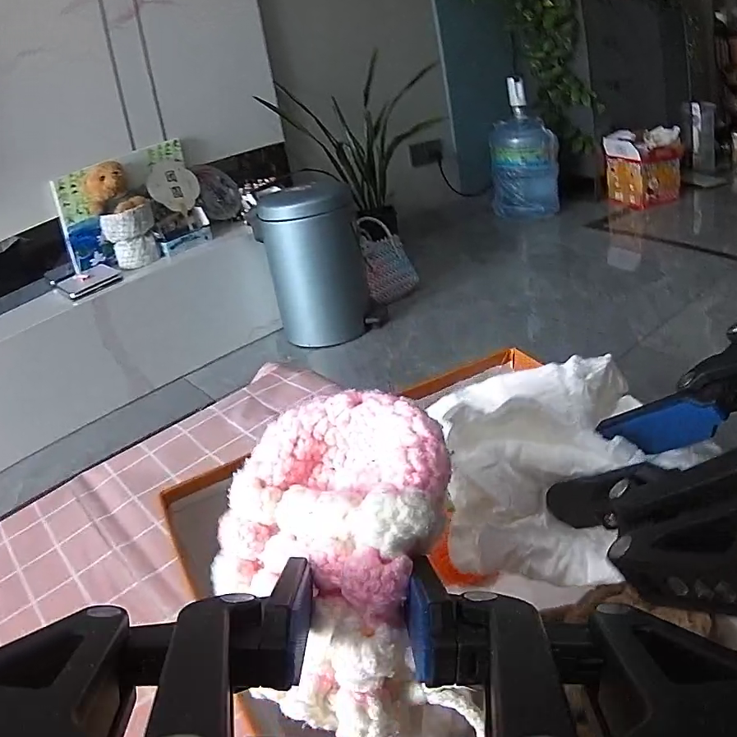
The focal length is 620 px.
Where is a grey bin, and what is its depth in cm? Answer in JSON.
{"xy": [304, 224], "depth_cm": 143.6}
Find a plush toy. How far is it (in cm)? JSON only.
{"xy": [108, 191], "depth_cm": 141.7}
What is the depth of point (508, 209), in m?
2.330
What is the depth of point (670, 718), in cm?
6.2
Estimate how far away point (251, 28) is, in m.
1.573
